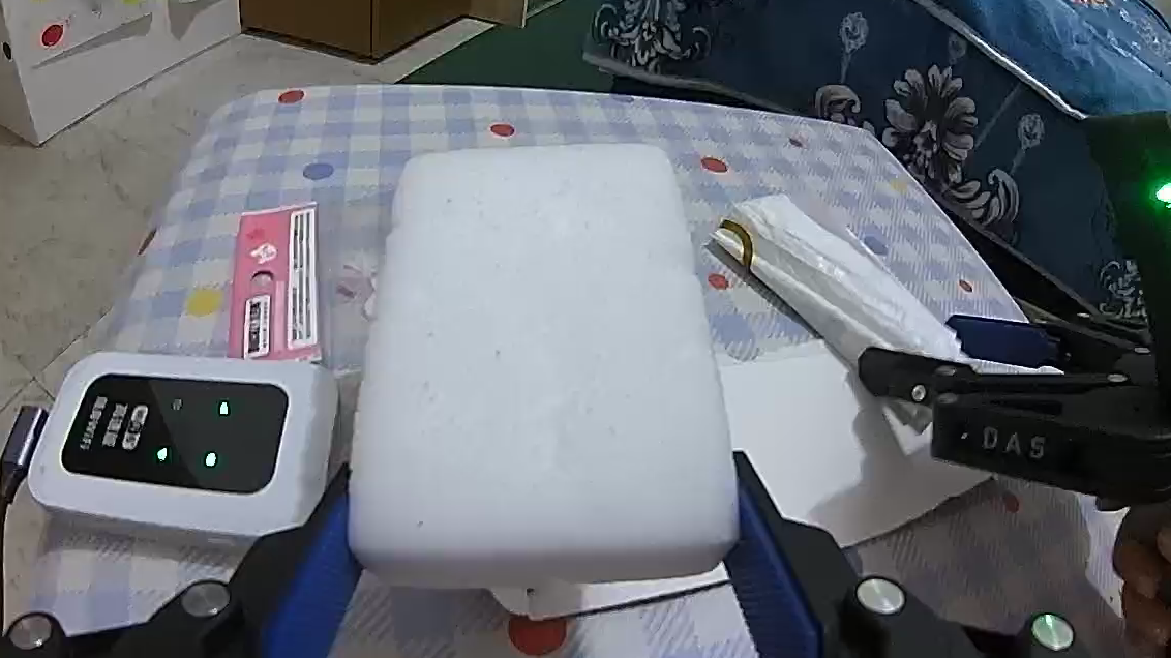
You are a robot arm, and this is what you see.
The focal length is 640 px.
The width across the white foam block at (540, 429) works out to 0.066 meters.
